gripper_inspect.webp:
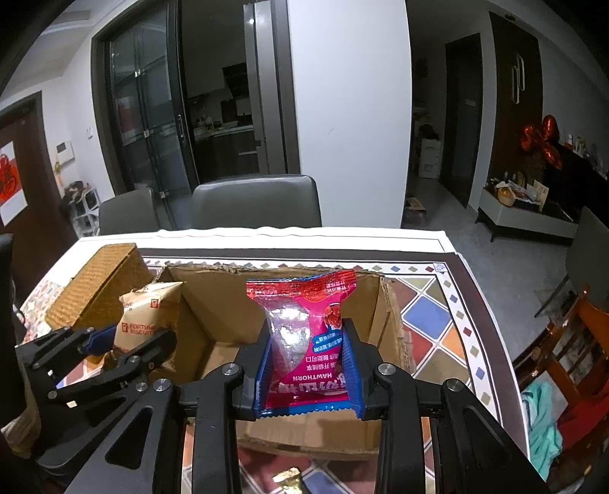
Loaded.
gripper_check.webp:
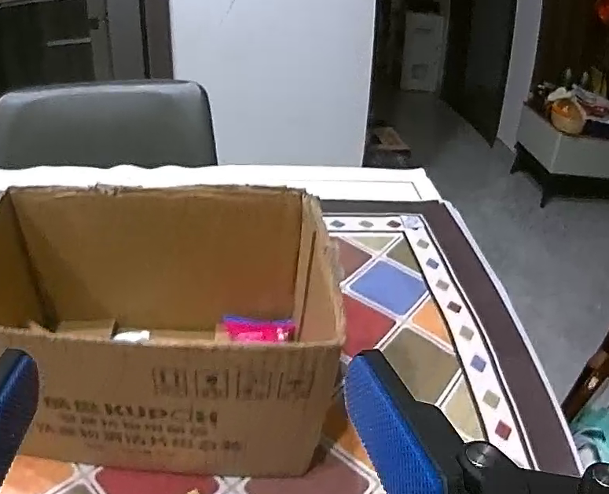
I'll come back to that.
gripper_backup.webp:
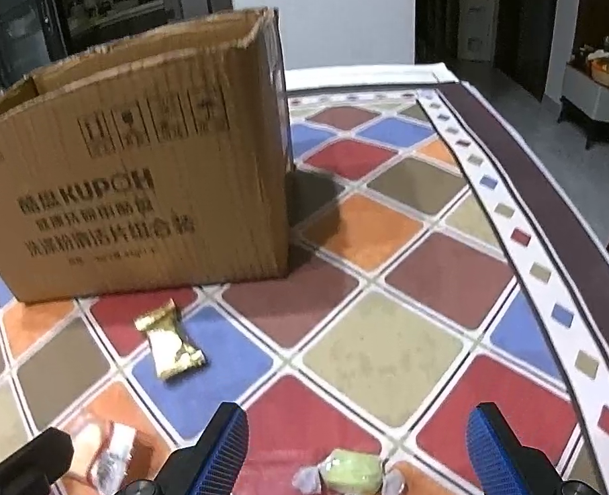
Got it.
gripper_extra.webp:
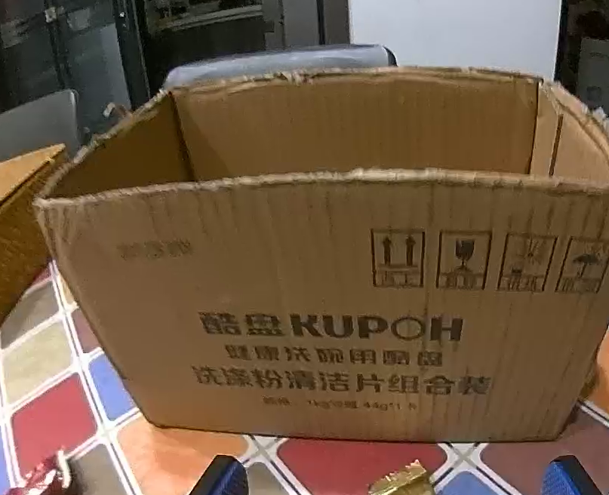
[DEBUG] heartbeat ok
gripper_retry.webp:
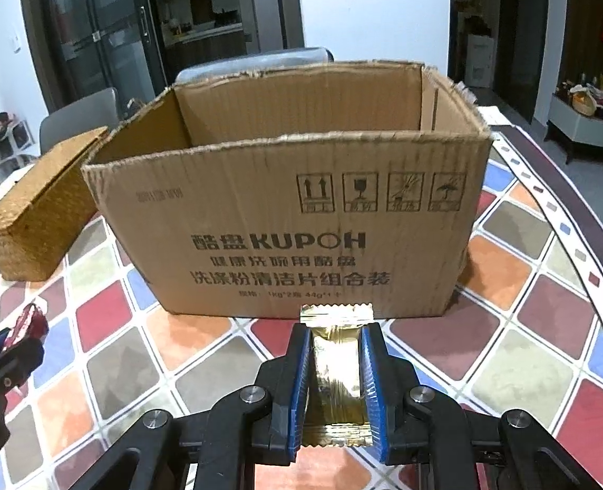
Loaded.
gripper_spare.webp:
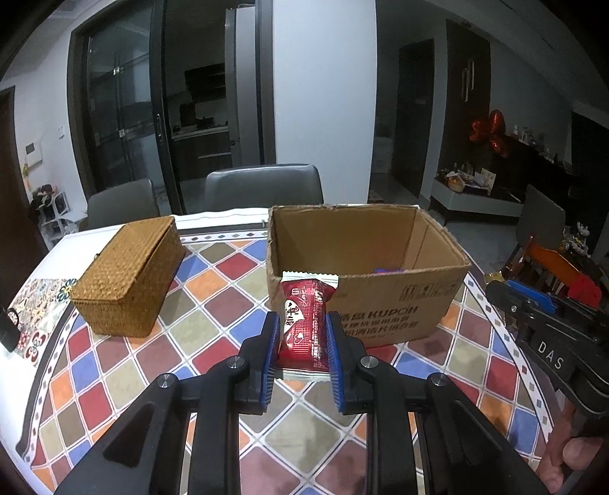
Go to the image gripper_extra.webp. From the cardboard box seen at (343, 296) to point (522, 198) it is 71 millimeters.
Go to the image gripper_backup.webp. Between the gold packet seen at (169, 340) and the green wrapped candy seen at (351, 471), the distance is 131 millimeters.
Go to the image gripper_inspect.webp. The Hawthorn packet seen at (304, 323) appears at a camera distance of 108 millimeters.
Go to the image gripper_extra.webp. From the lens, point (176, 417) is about 240 millimeters away.
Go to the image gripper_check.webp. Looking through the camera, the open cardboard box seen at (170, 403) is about 250 millimeters away.
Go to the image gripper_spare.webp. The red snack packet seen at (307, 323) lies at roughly 111 millimeters from the camera.
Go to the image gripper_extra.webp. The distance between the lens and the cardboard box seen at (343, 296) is 166 millimeters.
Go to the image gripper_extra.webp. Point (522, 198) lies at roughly 130 millimeters from the camera.
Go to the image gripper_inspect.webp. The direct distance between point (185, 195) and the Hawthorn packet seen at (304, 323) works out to 1782 millimeters.
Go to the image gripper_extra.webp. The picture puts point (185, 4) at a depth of 3450 millimeters.
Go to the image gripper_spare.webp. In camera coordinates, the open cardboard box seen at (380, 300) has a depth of 239 millimeters.
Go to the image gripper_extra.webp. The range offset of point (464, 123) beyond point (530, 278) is 116 millimeters.
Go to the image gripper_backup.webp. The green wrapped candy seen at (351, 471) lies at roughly 159 millimeters from the camera.
